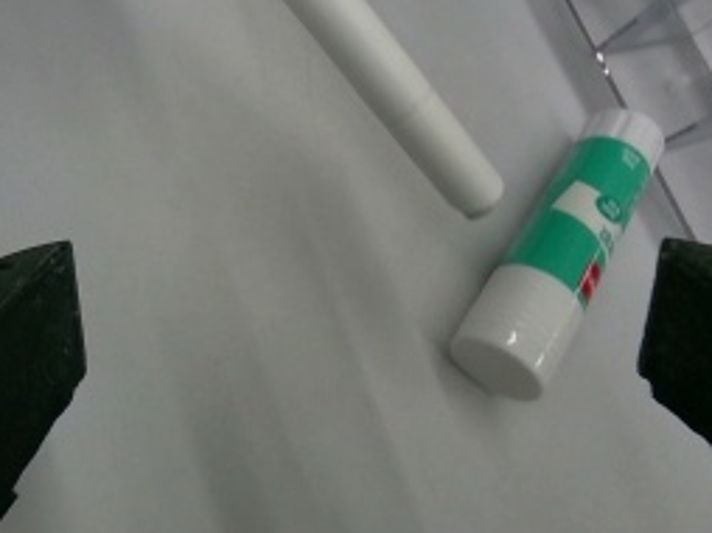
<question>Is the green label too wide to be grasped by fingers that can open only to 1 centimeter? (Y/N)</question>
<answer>Y</answer>
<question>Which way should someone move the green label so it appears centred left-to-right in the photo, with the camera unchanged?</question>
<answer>left</answer>
